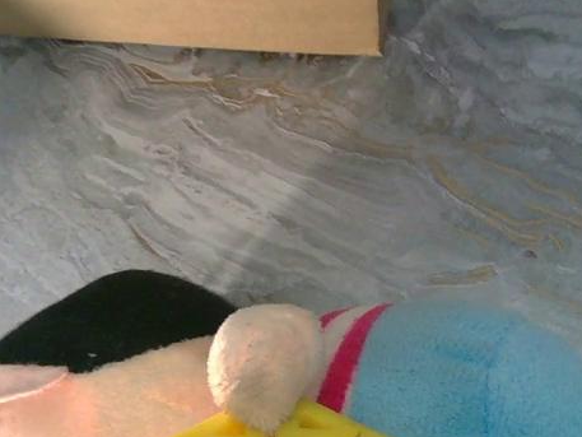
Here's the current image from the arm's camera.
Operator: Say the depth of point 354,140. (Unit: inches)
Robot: 8.4 inches
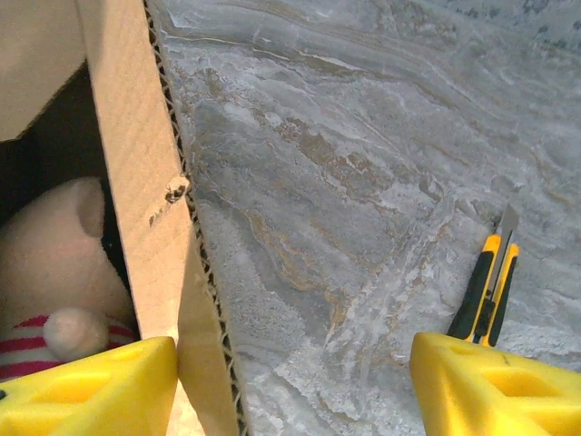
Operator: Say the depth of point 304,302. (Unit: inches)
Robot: 12.0 inches
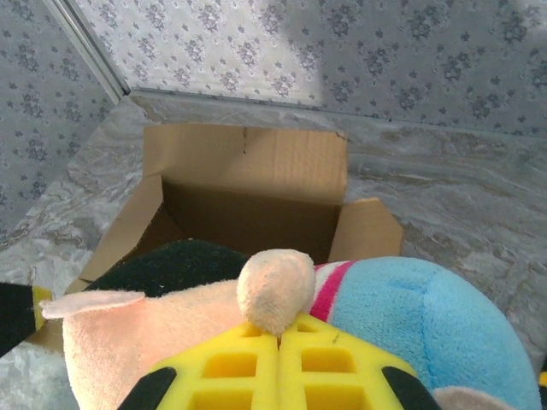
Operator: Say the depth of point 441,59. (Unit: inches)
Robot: 19.4 inches
